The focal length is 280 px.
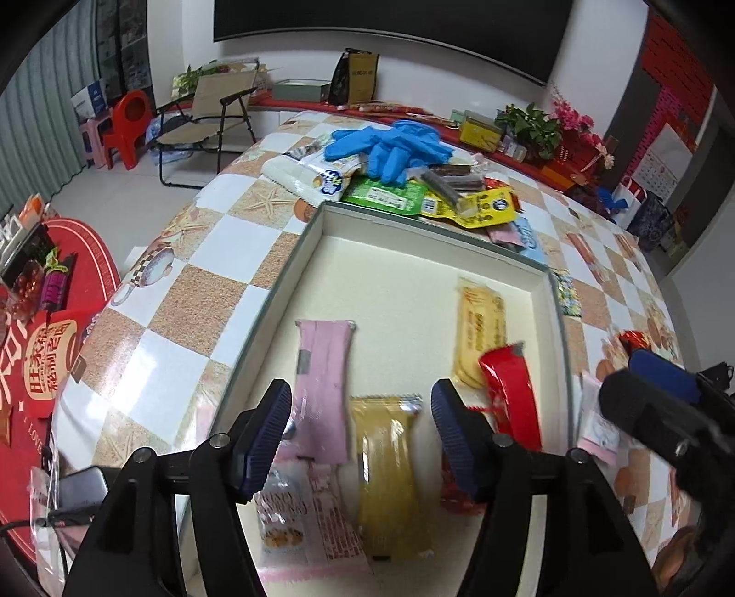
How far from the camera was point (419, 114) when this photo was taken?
3.689 ft

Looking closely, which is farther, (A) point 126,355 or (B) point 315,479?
(A) point 126,355

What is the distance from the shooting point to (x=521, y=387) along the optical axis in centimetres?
14.4

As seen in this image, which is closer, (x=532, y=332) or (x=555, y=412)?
(x=555, y=412)

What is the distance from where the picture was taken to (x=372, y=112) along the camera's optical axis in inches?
41.39

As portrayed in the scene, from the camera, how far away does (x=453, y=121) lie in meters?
1.08

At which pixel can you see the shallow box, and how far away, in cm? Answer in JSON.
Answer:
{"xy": [317, 221], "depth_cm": 21.0}

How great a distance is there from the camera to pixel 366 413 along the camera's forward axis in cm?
14.3

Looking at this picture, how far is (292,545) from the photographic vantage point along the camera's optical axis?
99mm

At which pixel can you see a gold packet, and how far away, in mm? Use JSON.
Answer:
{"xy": [391, 478], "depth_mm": 126}

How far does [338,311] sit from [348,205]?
0.09m

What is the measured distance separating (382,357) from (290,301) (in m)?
0.07

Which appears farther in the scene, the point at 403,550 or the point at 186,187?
the point at 186,187

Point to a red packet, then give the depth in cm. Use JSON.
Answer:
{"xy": [512, 395], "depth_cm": 14.2}

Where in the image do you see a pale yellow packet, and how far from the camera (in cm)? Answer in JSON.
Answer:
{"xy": [478, 331], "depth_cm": 18.1}

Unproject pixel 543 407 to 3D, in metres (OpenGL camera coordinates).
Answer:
(0.134, -0.068, -0.168)

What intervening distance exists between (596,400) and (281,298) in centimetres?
27.4

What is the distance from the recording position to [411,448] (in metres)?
0.15

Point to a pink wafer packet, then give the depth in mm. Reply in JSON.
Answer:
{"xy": [324, 386], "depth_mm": 149}

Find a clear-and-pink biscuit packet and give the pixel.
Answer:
(303, 519)

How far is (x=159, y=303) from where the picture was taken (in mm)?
177

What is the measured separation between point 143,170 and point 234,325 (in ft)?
6.14

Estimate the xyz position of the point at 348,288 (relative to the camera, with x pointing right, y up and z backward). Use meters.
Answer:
(-0.009, 0.019, -0.208)
